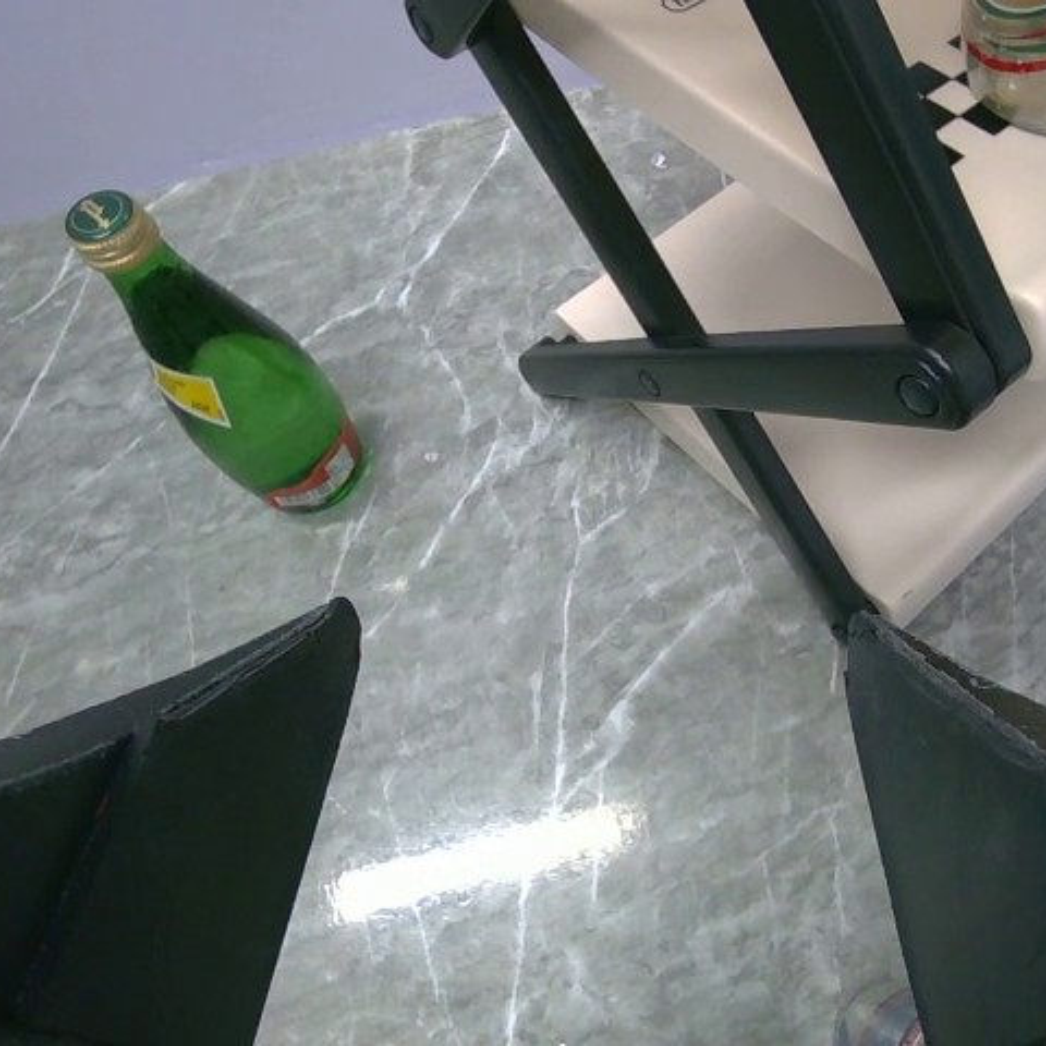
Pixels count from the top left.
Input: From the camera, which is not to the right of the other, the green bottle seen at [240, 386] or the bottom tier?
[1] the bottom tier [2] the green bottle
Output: [2] the green bottle
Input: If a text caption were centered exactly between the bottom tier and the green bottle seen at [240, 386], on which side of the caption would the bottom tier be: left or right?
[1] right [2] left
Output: [1] right
